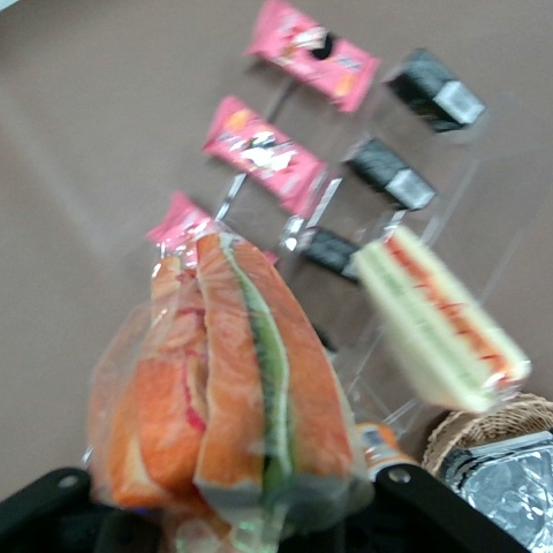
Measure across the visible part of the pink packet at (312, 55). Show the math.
Physical size: about 12.6 cm
Edges: (257, 22), (368, 89)
Apparent size = sqrt((368 - 257)^2 + (89 - 22)^2) = 130 px
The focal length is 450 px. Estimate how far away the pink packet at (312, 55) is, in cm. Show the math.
Distance = focal length * physical size / apparent size = 450 * 12.6 / 130 = 43.6 cm
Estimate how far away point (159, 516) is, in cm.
9.9
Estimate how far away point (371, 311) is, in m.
0.52
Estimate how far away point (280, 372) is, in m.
0.11
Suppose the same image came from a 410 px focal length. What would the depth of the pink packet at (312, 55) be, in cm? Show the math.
Distance = focal length * physical size / apparent size = 410 * 12.6 / 130 = 39.7 cm
